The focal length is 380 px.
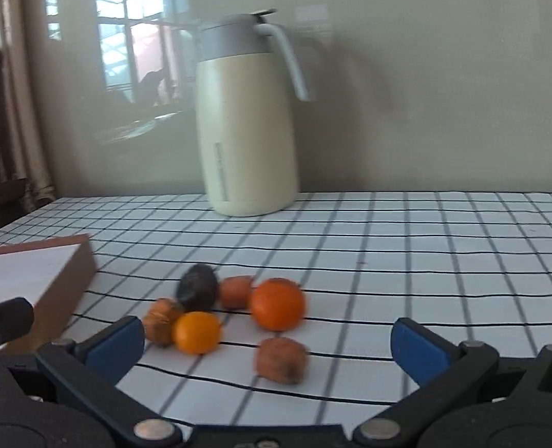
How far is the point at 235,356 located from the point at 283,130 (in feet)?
1.090

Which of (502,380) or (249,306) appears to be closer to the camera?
(502,380)

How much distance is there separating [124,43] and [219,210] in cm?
40.0

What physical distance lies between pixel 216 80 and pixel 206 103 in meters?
0.035

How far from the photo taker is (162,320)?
10.41 inches

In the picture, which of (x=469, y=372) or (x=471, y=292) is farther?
(x=471, y=292)

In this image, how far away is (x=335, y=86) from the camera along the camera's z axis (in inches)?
21.95

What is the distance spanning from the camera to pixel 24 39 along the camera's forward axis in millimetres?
683

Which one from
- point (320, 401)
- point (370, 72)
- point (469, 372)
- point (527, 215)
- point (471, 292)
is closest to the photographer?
point (469, 372)

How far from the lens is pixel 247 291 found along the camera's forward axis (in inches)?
12.03

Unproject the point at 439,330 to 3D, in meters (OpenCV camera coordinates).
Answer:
(0.120, 0.077, 0.256)

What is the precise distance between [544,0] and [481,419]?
63.4cm

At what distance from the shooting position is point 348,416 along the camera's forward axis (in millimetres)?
197

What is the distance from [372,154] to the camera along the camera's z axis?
576mm

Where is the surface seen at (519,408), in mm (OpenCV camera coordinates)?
(46, 34, 55)

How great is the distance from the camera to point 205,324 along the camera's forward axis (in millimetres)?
260

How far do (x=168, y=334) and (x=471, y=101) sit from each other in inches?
20.18

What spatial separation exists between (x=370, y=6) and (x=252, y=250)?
39.9 centimetres

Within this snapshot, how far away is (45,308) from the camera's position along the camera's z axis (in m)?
0.271

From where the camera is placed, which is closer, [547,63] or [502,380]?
[502,380]

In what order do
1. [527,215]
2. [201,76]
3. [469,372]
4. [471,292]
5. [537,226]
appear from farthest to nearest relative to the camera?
[201,76], [527,215], [537,226], [471,292], [469,372]

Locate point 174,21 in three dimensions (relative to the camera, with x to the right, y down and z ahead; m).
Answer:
(-0.178, -0.359, 0.593)

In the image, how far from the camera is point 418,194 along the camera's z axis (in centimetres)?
53.6
